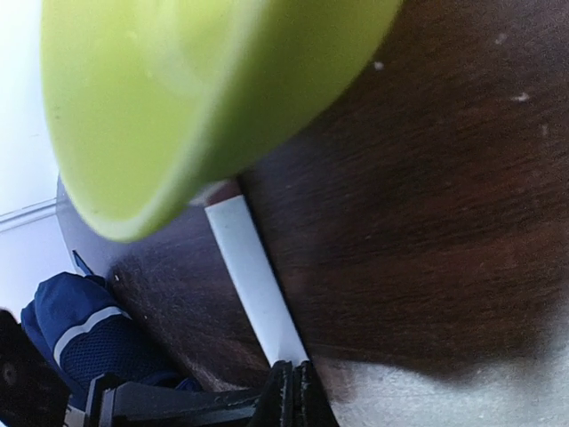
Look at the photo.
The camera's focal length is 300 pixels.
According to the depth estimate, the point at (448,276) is 2.4in from the camera.
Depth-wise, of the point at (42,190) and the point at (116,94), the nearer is the point at (116,94).
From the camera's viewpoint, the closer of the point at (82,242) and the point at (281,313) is the point at (281,313).
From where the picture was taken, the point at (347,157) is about 2.8in away.
